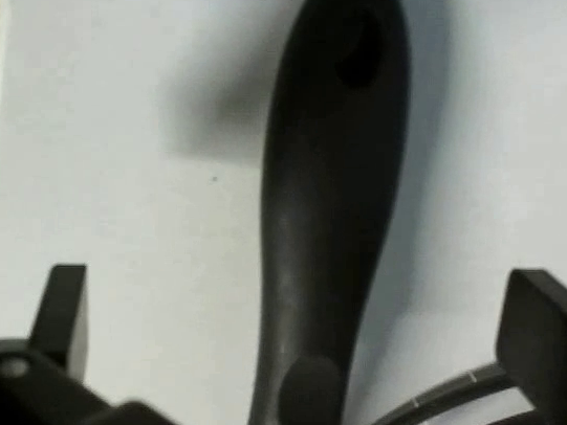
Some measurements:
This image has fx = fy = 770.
Depth to the black spoon seen at (335, 168), please. [centimetres] Return JSON.
=> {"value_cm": 16.0}
Find the real distance, not the image one, between the black spoon seen at (335, 168) and the white counter seen at (130, 96). [centimetres] Return JSON.
=> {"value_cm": 4.6}
Range to the spot at pixel (66, 218)? [centimetres] Return JSON.
=> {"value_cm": 17.5}
Depth reading at the white counter seen at (130, 96)? [centimetres] Return JSON.
=> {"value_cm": 16.3}
Depth of the spot at pixel (60, 362) from the viewer? [centimetres] Return JSON.
=> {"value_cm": 12.1}
How far does the spot at pixel (289, 331) sit from the spot at pixel (258, 277)? [centimetres] Return JSON.
=> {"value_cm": 2.5}
Tell me the distance between the spot at pixel (226, 273) and the spot at pixel (267, 97). [centimetres] Return JSON.
=> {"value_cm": 4.8}
